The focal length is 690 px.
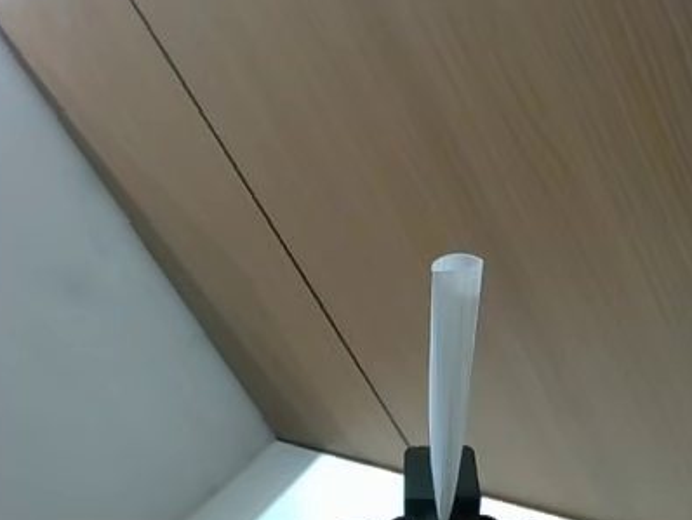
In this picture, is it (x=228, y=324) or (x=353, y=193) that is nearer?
(x=353, y=193)

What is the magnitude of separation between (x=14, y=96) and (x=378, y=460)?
1.955 feet

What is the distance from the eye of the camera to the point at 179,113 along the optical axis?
63.2 centimetres

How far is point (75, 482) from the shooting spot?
844 mm

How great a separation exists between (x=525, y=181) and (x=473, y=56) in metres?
0.07

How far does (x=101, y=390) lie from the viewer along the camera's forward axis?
867 mm

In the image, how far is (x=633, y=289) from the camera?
367 millimetres

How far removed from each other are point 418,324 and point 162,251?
44.2 cm

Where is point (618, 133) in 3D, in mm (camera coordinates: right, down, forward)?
(130, -61, 321)

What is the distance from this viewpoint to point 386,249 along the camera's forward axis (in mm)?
517

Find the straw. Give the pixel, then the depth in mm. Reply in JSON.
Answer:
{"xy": [447, 360], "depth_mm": 145}

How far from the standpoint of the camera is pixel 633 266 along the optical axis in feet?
1.18

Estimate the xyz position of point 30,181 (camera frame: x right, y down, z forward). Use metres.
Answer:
(-0.370, -0.091, 0.836)

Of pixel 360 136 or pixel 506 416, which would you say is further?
pixel 506 416

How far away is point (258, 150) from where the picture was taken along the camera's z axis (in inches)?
22.44

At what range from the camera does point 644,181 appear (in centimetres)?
32.5

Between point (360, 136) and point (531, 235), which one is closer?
point (531, 235)

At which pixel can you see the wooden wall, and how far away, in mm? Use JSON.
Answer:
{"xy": [670, 150], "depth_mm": 307}

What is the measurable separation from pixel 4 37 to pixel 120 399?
1.471 ft
